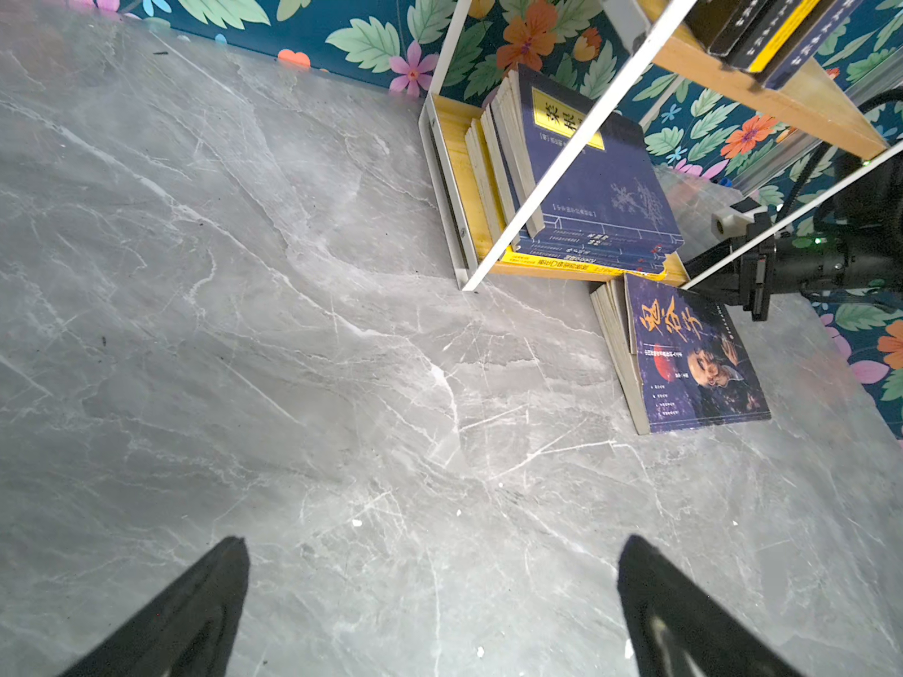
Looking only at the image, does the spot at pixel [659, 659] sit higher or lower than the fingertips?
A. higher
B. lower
B. lower

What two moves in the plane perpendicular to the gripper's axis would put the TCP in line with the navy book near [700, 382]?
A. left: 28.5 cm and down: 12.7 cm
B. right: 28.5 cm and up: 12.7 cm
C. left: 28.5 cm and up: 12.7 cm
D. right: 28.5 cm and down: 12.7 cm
D. right: 28.5 cm and down: 12.7 cm

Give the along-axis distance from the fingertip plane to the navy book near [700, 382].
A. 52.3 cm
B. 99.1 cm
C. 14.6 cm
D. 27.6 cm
D. 27.6 cm

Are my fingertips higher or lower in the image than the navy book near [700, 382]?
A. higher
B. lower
B. lower

